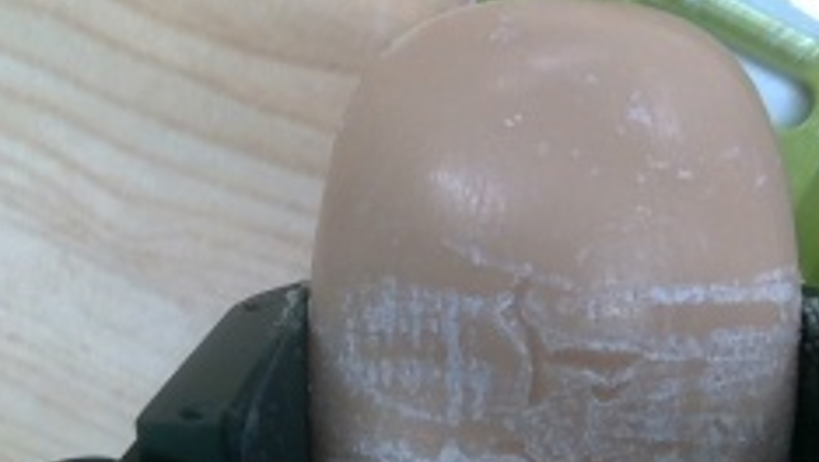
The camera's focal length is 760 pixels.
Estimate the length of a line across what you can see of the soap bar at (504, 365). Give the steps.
True size ≈ 5.4 cm
Endpoints: (313, 365), (796, 365)
Apparent size = 796 − 313 = 483 px
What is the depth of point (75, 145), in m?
0.16
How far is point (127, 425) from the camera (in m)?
0.19
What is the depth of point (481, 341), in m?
0.07
